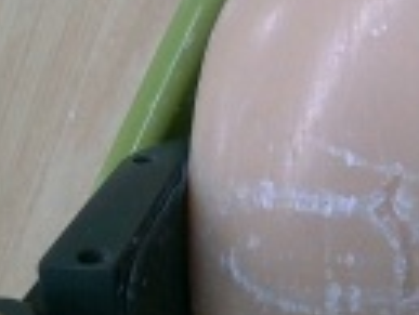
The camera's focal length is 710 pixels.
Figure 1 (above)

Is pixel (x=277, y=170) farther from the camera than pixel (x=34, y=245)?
Nope.

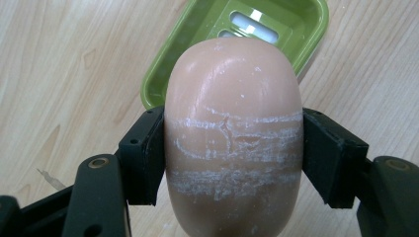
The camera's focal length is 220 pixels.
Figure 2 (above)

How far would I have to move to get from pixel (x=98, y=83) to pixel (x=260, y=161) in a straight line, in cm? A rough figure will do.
19 cm.

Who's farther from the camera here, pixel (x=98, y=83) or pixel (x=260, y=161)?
Pixel (x=98, y=83).

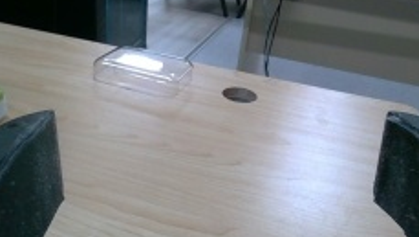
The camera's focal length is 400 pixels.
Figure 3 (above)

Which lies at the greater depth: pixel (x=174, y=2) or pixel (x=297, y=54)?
Pixel (x=174, y=2).

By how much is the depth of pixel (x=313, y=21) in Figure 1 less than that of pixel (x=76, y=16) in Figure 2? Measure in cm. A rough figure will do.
14 cm.

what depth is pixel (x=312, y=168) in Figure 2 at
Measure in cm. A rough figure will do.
8 cm.

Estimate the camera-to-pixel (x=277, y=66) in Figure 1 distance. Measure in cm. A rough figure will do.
7 cm.

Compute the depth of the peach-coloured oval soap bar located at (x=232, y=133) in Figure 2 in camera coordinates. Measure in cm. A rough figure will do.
7 cm.

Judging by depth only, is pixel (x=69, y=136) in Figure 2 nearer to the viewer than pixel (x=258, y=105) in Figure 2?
Nope.

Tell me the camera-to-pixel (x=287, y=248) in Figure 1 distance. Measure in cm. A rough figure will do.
7 cm.

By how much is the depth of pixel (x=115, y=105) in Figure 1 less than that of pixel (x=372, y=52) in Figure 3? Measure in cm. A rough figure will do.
126 cm.

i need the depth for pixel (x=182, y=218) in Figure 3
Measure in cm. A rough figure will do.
33 cm.

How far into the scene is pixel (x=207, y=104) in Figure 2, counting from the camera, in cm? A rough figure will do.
7 cm.

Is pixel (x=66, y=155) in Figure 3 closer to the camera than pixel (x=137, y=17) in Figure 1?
Nope.

